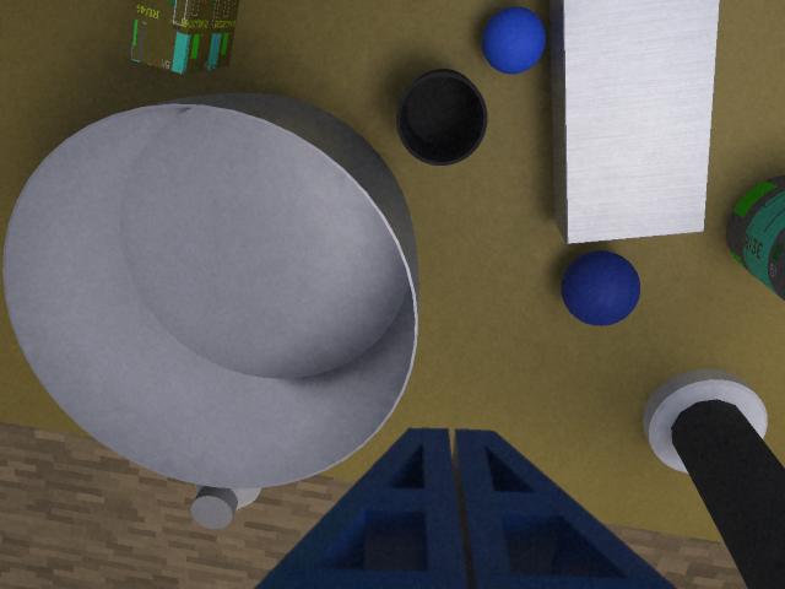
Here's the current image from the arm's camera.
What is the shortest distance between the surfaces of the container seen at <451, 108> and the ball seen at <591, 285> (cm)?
11.4 centimeters.
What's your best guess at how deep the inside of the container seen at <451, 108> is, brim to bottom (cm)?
5.2 centimeters.
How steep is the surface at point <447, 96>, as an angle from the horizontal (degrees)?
0 deg.
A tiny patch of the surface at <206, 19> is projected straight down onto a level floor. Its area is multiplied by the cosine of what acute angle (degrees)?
90 deg.
